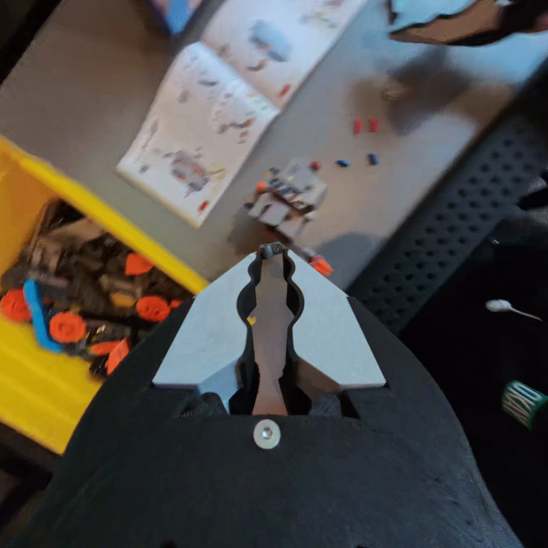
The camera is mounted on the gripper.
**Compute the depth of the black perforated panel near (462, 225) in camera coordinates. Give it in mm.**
314 millimetres.

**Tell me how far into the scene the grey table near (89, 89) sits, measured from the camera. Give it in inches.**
11.1 inches.

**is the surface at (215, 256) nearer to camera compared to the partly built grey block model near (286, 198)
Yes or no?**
No.

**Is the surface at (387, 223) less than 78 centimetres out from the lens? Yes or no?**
Yes.

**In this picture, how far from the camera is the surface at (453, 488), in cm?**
4.5 centimetres.

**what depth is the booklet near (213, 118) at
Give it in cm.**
28.1 centimetres.

